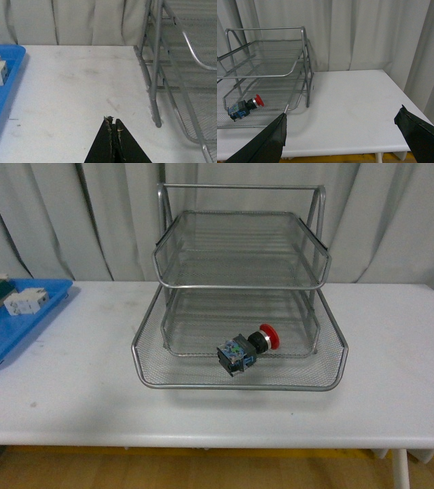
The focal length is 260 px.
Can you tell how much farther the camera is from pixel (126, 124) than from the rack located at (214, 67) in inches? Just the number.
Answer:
4.9
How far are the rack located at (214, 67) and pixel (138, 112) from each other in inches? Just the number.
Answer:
7.3
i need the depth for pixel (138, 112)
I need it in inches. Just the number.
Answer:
19.3
